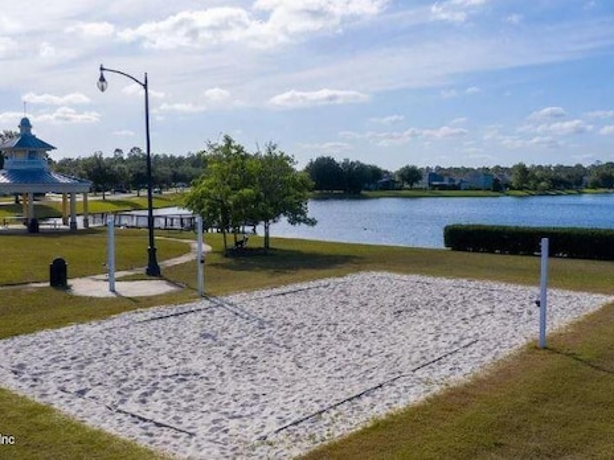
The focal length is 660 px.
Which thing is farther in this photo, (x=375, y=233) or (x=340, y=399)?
(x=375, y=233)

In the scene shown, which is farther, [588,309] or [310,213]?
[310,213]

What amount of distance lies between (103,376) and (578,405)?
6256 millimetres

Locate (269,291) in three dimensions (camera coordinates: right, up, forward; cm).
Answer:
(-94, -153, 1642)

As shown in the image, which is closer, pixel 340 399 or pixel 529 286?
pixel 340 399

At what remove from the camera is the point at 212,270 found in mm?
21349

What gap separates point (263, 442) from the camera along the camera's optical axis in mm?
6856

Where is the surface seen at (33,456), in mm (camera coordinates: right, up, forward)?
(-2677, -2225, 6501)

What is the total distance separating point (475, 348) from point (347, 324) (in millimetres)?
2761

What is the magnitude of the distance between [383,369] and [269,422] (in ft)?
8.74

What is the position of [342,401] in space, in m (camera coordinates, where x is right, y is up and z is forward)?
(0.43, -2.11, 8.11)

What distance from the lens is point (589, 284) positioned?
1755 centimetres

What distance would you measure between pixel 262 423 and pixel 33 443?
2383mm

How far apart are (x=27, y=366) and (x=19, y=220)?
126ft

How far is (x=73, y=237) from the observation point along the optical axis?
3335cm

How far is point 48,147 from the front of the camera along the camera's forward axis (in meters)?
41.6

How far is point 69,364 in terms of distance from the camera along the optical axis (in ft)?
32.2

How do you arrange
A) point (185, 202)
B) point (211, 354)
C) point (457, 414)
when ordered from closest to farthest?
point (457, 414) < point (211, 354) < point (185, 202)

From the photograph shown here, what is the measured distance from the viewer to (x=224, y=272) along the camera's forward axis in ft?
67.9

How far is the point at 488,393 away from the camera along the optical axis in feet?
27.5

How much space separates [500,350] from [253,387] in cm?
423

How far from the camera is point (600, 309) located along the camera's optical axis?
1385 centimetres

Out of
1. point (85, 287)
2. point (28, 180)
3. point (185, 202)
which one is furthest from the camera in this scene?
point (28, 180)
